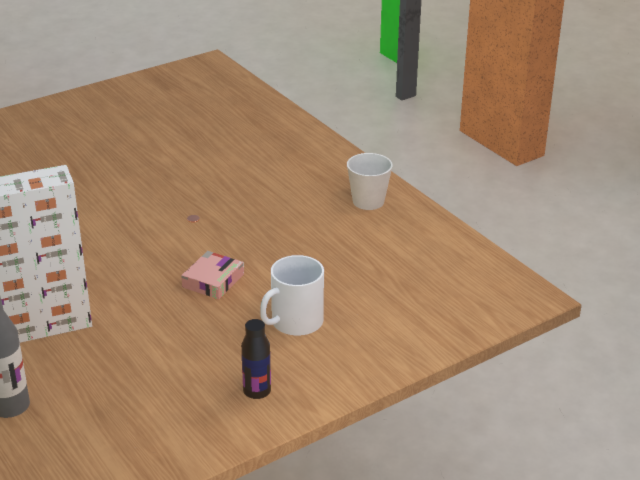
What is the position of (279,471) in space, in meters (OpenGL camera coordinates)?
(-0.091, -0.523, -2.670)

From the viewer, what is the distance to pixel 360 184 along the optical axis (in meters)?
2.249

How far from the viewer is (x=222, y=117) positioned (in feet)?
8.523

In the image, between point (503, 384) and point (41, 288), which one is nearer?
point (41, 288)

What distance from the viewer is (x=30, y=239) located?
1849 millimetres

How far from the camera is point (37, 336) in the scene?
195.1 cm

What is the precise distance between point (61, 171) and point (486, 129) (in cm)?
224.1

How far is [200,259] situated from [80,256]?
26.3 cm

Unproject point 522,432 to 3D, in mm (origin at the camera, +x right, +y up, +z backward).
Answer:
(476, -453, -2779)

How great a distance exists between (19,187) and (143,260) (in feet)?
1.246

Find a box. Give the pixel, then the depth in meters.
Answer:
(213, 274), 2.060 meters

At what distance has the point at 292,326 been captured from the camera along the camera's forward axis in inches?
76.99

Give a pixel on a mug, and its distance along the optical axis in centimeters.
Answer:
(295,301), 192.6 centimeters

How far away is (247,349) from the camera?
1.786 metres

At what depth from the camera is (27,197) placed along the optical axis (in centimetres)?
180.8

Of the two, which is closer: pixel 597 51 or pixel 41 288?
pixel 41 288

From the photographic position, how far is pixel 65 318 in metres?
1.953

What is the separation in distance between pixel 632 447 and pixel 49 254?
151.2 centimetres

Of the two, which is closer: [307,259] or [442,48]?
[307,259]
